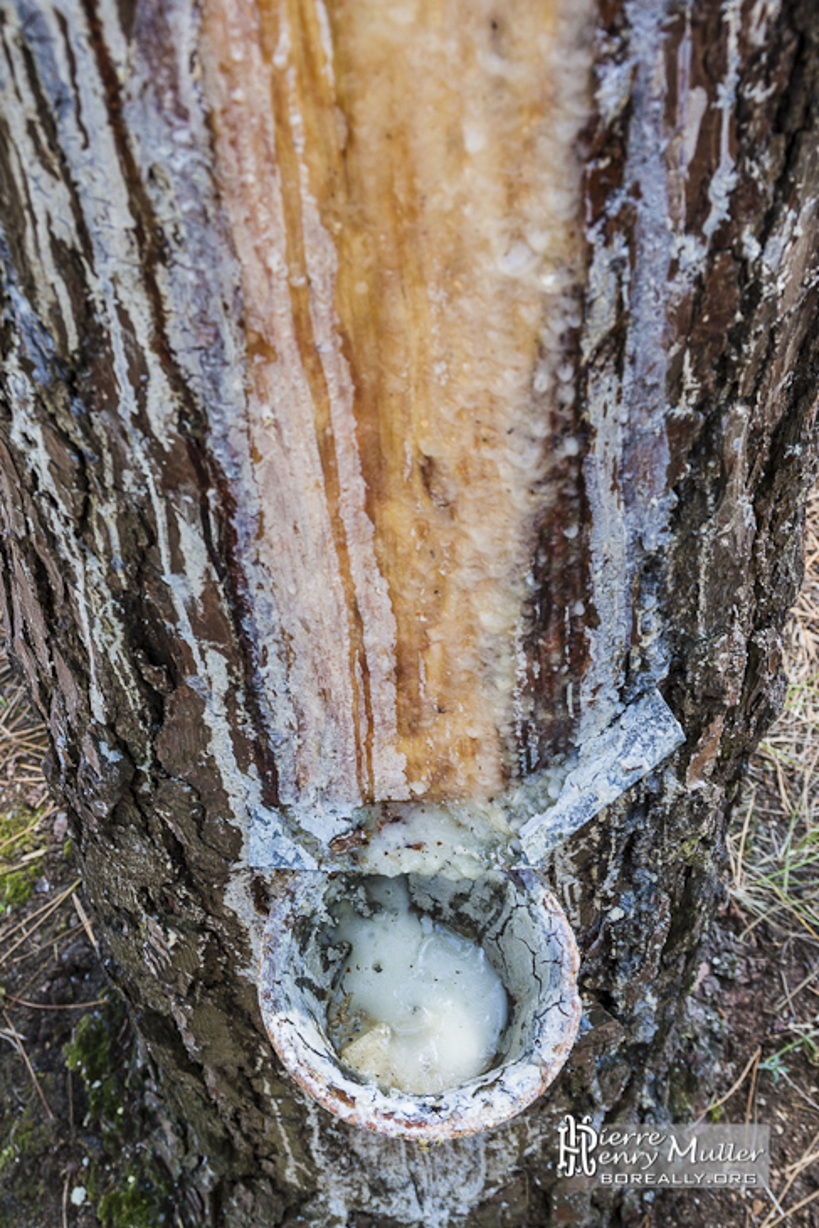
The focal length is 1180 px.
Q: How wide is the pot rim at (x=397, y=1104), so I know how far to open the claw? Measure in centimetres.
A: 12.5 cm
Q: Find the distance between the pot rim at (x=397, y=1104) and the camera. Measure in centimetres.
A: 47.6 cm
